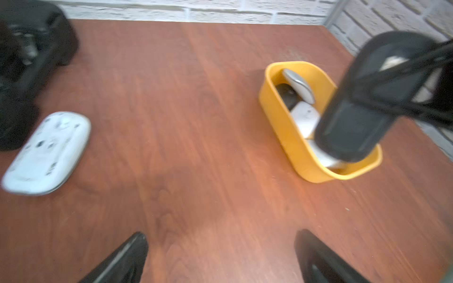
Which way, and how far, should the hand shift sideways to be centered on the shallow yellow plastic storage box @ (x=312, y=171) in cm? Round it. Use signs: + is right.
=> 15
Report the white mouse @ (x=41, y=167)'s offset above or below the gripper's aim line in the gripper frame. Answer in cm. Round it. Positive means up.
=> -2
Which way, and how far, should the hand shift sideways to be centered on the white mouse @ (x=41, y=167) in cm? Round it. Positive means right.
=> -22
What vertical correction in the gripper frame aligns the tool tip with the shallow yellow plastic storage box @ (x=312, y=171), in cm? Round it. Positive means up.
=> -7
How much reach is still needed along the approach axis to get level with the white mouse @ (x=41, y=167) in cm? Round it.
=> 10
